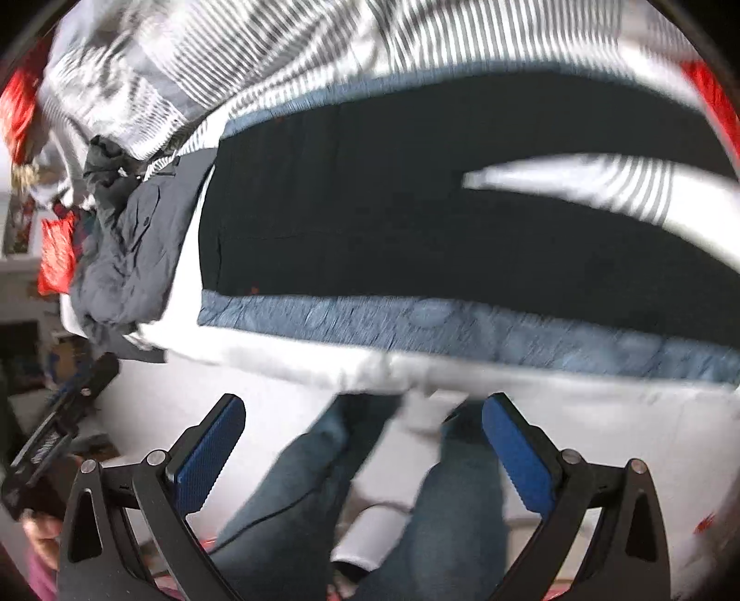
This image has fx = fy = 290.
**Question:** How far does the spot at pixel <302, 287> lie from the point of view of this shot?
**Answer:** I'd estimate 31.4 cm.

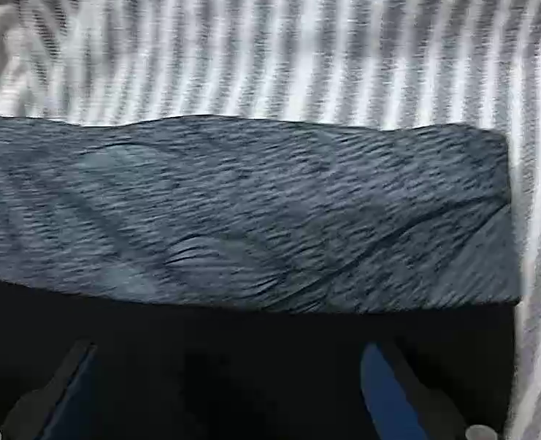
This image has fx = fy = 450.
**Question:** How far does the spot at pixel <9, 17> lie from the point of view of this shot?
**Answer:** I'd estimate 21.2 cm.

